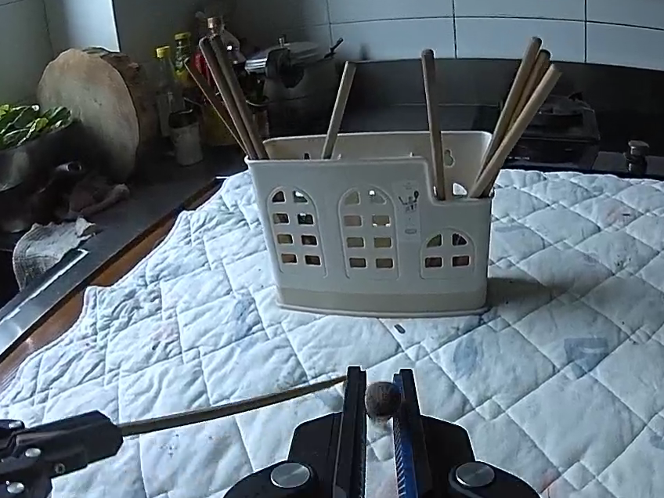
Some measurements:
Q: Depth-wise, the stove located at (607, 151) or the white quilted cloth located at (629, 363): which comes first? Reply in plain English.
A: It looks like the white quilted cloth is nearer.
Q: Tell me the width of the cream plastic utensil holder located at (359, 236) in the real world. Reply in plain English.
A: 186 mm
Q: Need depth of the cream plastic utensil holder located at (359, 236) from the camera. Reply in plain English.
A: About 382 mm from the camera.
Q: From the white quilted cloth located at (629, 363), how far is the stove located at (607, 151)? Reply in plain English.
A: 620 mm or so.
